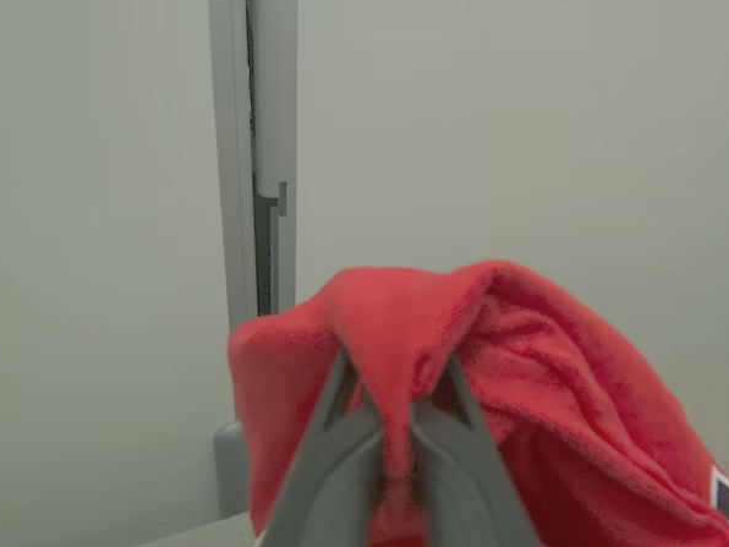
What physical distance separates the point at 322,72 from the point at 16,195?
0.902 ft

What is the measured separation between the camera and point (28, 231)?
502 mm

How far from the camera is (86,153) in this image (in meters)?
0.499

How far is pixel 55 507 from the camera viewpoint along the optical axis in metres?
0.595

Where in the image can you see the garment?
(607, 485)

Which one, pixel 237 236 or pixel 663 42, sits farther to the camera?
pixel 663 42

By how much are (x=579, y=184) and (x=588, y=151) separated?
0.133ft

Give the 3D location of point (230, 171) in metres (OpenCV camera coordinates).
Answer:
(-0.121, -0.092, 0.552)

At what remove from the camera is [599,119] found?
690mm

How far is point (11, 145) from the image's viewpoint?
477mm

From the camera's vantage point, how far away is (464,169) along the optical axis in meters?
0.647

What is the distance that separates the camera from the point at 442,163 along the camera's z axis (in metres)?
0.635

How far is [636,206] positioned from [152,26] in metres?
0.603

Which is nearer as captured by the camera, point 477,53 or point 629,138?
point 477,53

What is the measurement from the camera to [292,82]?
0.550 meters

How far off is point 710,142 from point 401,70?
468mm

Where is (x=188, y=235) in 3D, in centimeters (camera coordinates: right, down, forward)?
(-15.9, -3.4, 55.4)

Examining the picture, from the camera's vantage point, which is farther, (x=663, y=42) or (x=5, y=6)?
(x=663, y=42)
